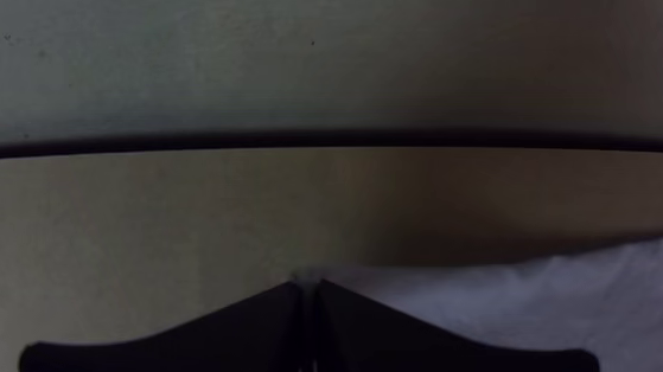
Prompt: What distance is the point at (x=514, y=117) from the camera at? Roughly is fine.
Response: Approx. 21 cm

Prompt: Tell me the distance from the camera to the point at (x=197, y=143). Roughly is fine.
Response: Approx. 22 cm

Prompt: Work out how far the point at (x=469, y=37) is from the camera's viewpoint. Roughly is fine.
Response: Approx. 16 cm

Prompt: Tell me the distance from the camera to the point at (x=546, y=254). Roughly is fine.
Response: Approx. 19 cm

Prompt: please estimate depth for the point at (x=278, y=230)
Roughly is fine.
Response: Approx. 19 cm

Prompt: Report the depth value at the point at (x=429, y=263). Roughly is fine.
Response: Approx. 19 cm

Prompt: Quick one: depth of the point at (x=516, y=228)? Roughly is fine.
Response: Approx. 20 cm

